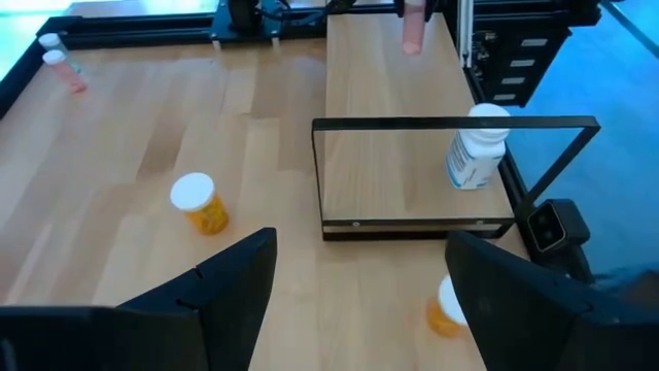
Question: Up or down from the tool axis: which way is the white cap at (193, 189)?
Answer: down

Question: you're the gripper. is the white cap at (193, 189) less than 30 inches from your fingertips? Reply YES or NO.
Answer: YES

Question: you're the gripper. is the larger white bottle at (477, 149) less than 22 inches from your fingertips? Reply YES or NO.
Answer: YES

